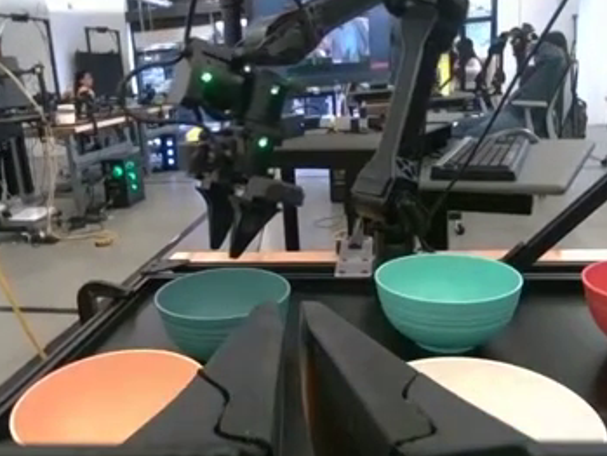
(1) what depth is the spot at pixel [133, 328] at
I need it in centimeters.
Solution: 70.6 cm
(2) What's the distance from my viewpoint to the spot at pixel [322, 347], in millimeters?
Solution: 86 mm
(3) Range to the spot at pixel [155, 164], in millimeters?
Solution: 6299 mm
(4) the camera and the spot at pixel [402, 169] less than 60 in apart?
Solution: yes
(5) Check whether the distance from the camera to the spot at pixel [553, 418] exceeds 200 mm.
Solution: yes
